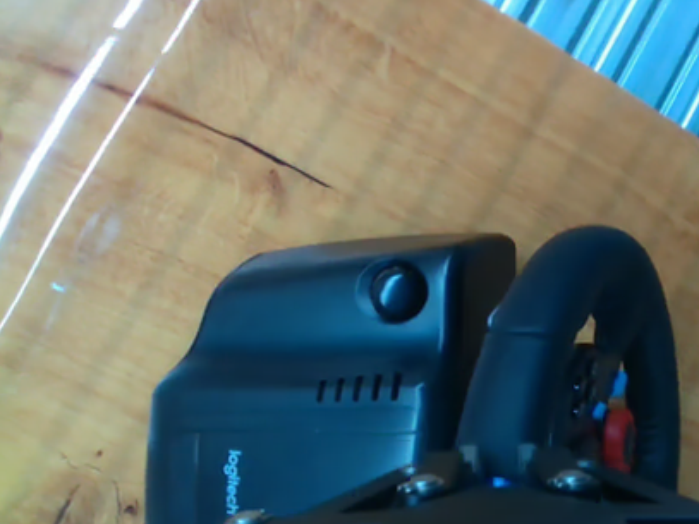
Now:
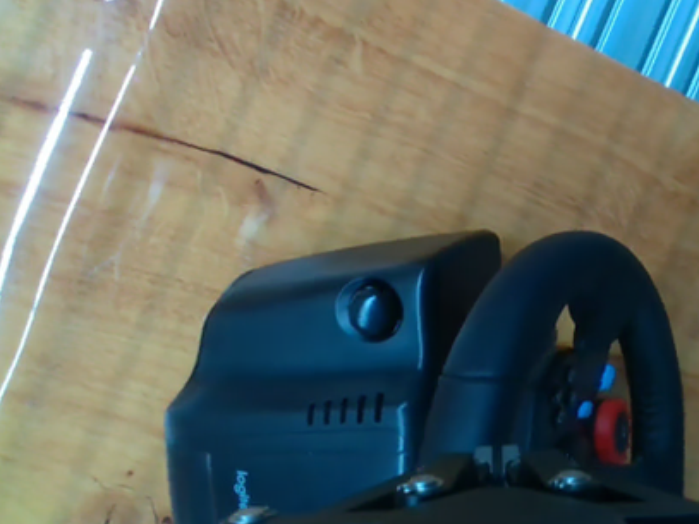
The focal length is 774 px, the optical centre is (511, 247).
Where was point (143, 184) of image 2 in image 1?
[159, 161]
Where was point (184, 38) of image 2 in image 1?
[219, 26]
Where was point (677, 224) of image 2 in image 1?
[684, 264]
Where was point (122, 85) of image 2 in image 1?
[153, 62]
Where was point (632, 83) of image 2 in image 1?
[650, 120]
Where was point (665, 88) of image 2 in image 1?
[681, 129]
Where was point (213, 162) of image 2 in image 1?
[232, 147]
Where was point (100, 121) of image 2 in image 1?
[126, 94]
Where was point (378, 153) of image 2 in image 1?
[394, 158]
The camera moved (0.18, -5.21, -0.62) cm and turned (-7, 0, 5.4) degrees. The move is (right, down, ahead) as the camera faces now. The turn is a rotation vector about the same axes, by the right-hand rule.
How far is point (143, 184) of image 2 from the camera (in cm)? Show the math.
Same point in image 1: (159, 161)
Lens distortion: small
With the camera's turn undone = (159, 161) rotated by (7, 0, -5.4) degrees = (141, 98)
Disparity in y = 98 - 184 = -86 px
Pixels from centre = 98 - 247 = -149 px
Depth = (focal length · move down - pixels from centre · move ahead) / disparity = (774 · (-5.21) - (-149) · (-0.62)) / (-86) = (-4032.54 - 92.38) / (-86) = -4124.92 / (-86) = 48.0 cm
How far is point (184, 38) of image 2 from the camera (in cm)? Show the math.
Same point in image 1: (219, 26)
Lens distortion: small
With the camera's turn undone = (219, 26) rotated by (7, 0, -5.4) degrees = (182, -50)
Disparity in y = -50 - 38 = -88 px
Pixels from centre = -50 - 247 = -297 px
Depth = (focal length · move down - pixels from centre · move ahead) / disparity = (774 · (-5.21) - (-297) · (-0.62)) / (-88) = (-4032.54 - 184.14) / (-88) = -4216.68 / (-88) = 47.9 cm
